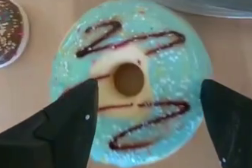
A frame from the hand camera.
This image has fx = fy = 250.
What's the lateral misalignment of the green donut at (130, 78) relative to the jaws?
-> 10 mm to the left.
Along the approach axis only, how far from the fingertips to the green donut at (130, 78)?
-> 9 mm.
